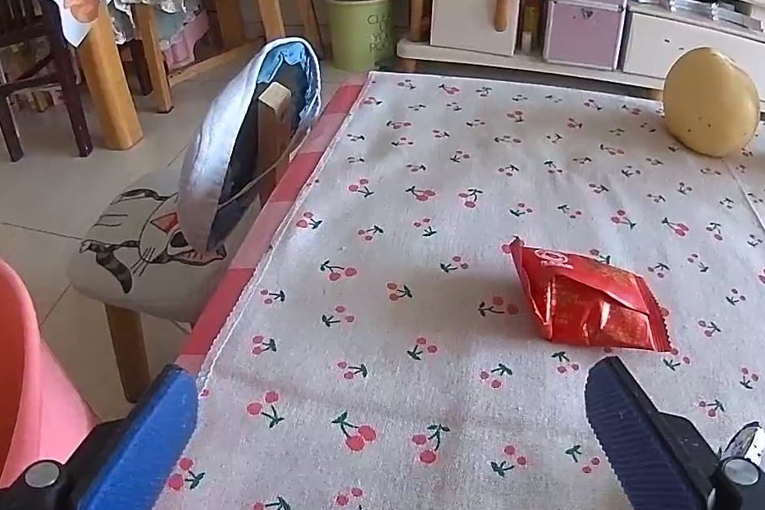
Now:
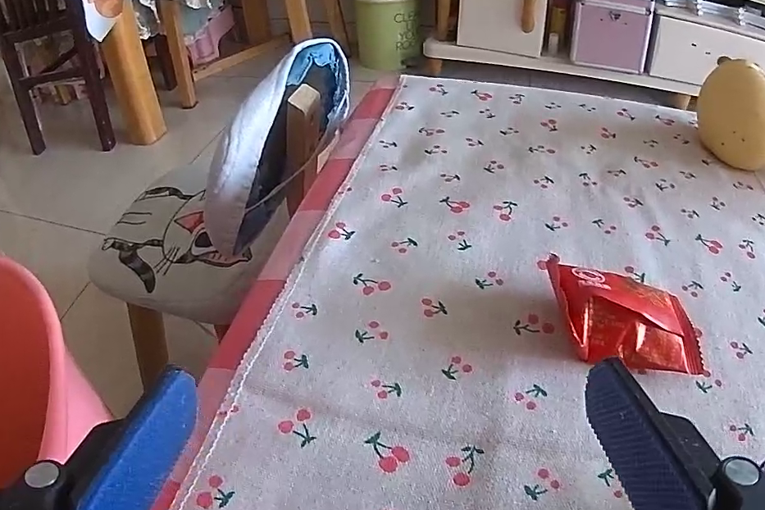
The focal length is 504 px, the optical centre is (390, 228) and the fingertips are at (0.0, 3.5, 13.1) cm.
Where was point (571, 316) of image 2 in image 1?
[534, 296]
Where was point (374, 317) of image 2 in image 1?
[340, 302]
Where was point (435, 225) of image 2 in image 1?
[401, 213]
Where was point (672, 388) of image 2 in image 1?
[639, 365]
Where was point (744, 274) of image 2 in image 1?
[711, 255]
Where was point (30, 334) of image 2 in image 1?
[10, 330]
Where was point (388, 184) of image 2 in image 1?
[355, 175]
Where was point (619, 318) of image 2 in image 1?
[583, 296]
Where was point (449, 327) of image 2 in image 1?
[414, 310]
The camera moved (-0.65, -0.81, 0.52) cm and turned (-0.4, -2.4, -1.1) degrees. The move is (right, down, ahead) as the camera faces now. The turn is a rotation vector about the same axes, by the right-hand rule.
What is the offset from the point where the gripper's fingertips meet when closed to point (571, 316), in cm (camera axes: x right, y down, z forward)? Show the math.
In image 1: (534, 296)
Lens distortion: too large to triangulate
Depth ≈ 19.4 cm
Right of the camera ≈ 7.4 cm
Down from the camera ≈ 3.6 cm
From the fingertips = (right, down, depth) - fingertips = (7.4, 3.6, 19.4) - (0.0, 3.5, 13.1) = (7.4, 0.1, 6.3) cm
Between the fingers? no
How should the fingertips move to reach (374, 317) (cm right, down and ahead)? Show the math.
In image 1: (340, 302)
Lens distortion: small
Corrected for the turn = (340, 302) rotated by (0.4, 2.4, 1.1) degrees = (360, 297)
Disparity in y = 297 - 317 = -20 px
Pixels from centre = 297 - 228 = 69 px
Depth = (focal length * move down - pixels from centre * move ahead) / disparity = (504 * (-0.81) - 69 * 0.52) / (-20) = (-408.24 - 35.88) / (-20) = -444.12 / (-20) = 22.2 cm
Right of the camera = (x - centre x) * depth / focal length = (374 - 390) * 22.2 / 504 = -0.7 cm
Down from the camera = (y - centre y) * depth / focal length = (317 - 228) * 22.2 / 504 = 3.9 cm
From the fingertips = (right, down, depth) - fingertips = (-0.7, 3.9, 22.2) - (0.0, 3.5, 13.1) = (-0.7, 0.4, 9.1) cm
Between the fingers? no
